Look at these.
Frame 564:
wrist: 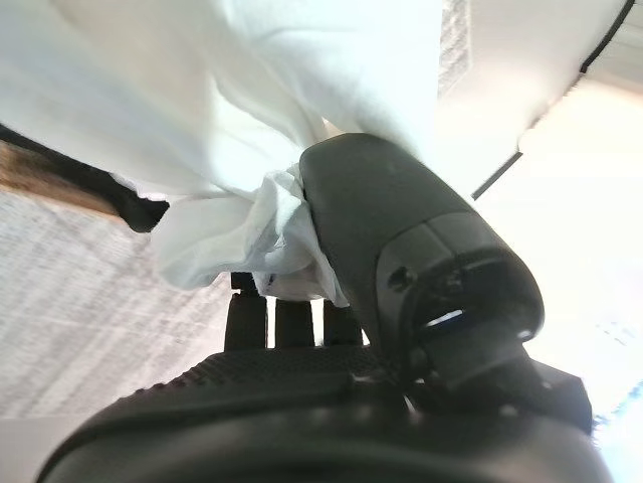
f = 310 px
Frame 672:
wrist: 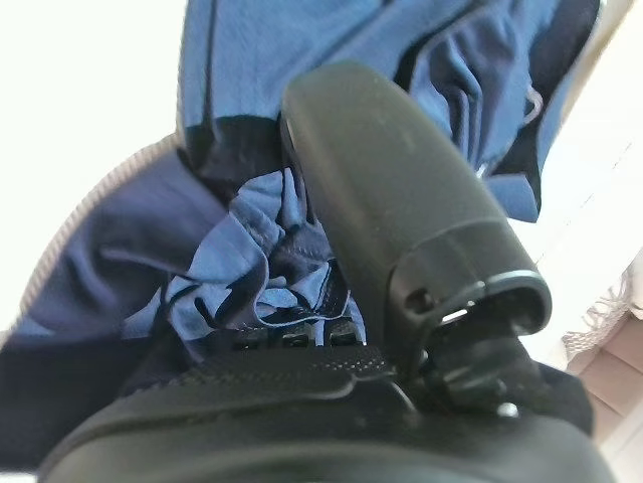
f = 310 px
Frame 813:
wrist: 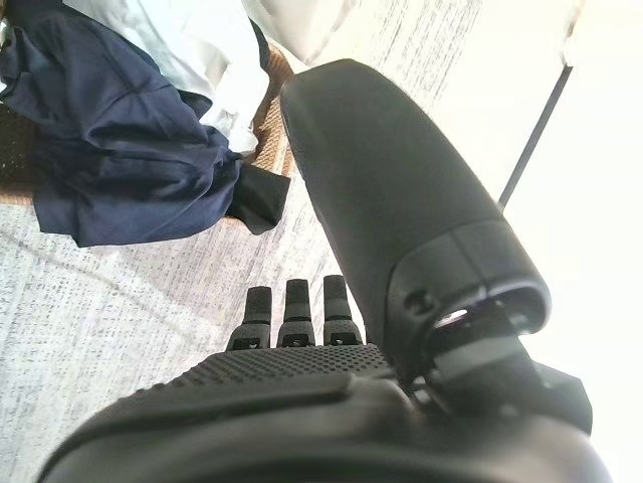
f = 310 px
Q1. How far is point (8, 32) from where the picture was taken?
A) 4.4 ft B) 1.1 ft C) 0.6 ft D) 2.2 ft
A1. B

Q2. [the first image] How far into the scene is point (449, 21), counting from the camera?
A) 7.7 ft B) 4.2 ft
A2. B

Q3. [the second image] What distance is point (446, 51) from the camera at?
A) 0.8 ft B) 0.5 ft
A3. B

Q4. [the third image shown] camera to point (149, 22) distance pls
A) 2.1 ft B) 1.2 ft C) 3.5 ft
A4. B

